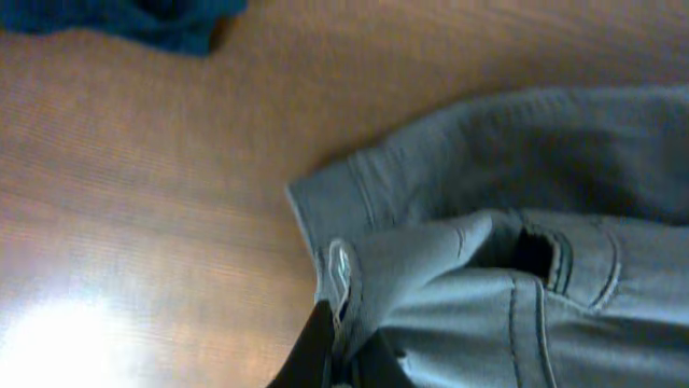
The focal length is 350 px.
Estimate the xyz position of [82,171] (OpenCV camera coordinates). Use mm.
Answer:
(-156, -13, 204)

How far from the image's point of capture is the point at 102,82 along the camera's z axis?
0.655 ft

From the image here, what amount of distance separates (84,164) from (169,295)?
93 mm

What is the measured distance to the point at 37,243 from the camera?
0.206 meters

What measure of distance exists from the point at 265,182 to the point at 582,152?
0.670 ft

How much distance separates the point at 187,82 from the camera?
0.669 feet

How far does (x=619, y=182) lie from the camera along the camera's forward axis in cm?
22.5

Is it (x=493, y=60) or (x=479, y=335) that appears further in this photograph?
(x=493, y=60)

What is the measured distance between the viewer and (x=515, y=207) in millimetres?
223

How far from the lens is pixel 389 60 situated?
214 mm

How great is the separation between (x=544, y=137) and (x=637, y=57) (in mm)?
85

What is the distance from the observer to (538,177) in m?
0.225

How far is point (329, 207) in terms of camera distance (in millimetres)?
210

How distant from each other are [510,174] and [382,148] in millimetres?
85

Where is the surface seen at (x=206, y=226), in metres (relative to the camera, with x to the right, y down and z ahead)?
(-0.086, 0.020, 0.214)

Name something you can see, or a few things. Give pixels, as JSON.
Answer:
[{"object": "waistband", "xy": [355, 268]}]

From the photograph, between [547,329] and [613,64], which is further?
[613,64]
